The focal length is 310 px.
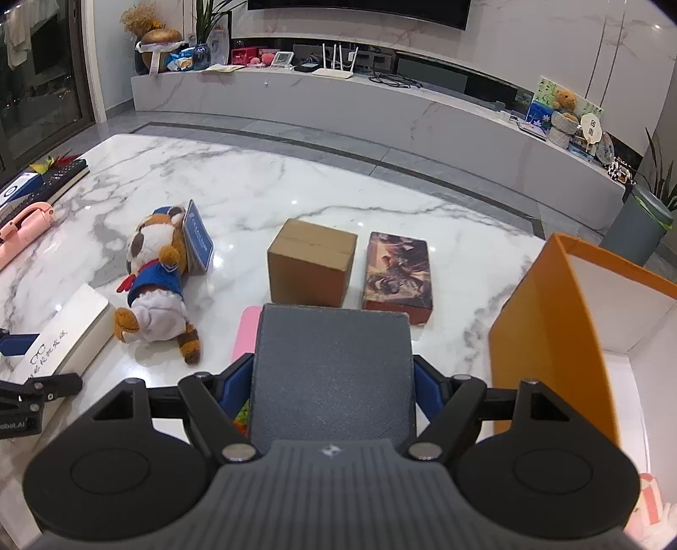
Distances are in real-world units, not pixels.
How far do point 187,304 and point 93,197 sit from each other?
0.295m

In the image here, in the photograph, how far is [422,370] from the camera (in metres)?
0.114

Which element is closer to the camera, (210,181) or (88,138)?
(210,181)

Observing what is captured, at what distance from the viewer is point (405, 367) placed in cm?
11.4

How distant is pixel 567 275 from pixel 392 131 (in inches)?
57.62

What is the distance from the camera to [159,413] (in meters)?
0.080

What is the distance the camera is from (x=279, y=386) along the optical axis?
108mm

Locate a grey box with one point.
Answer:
(334,372)

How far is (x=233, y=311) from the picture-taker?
257 millimetres

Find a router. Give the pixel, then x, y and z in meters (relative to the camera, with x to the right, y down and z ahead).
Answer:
(334, 71), at (-0.001, -1.103, 1.379)

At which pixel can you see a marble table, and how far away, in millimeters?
(262, 190), 380 millimeters

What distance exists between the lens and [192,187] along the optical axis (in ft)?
1.249

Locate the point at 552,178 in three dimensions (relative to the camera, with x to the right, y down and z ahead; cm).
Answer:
(105.0, -51.0, 119.6)

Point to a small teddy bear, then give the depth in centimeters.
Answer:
(565, 99), 103.0 centimeters

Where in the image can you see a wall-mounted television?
(361, 4)

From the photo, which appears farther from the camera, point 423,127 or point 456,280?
point 423,127

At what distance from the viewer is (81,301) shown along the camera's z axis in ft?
0.673

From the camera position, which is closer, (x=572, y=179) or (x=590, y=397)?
(x=590, y=397)

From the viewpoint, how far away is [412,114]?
1309mm

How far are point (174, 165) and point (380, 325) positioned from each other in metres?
0.447

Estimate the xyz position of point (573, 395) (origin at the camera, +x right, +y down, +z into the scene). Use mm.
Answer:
(125, 58, 123)

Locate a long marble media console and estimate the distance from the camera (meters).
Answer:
[381, 114], 1.366 meters

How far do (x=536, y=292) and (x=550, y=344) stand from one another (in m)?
0.044
